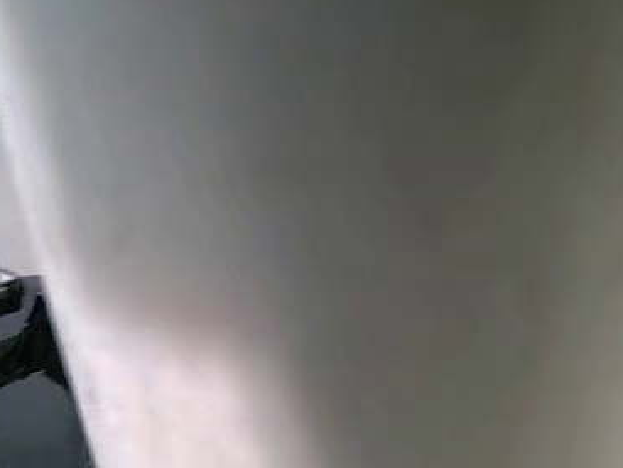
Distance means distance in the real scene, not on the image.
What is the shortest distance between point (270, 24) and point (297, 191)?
10 mm

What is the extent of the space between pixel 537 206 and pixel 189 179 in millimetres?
23

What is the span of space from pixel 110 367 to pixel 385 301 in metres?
0.023

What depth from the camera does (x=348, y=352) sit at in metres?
0.049

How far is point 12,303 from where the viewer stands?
0.605 feet

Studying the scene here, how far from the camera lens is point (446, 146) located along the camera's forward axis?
0.044 metres

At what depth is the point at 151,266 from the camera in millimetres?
49

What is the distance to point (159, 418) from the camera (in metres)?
0.054

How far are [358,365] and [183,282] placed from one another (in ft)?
0.046

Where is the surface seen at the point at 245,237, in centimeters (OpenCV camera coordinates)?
(-0.4, 0.0, 4.6)

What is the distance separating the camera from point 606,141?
0.044 m

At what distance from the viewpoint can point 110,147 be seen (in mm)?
45

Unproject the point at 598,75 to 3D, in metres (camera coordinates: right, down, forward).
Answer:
(0.017, -0.010, 0.043)

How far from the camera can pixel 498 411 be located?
5.1 centimetres

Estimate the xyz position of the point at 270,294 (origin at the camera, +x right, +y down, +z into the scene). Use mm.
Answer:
(-3, 4, 48)

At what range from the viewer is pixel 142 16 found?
0.135 ft
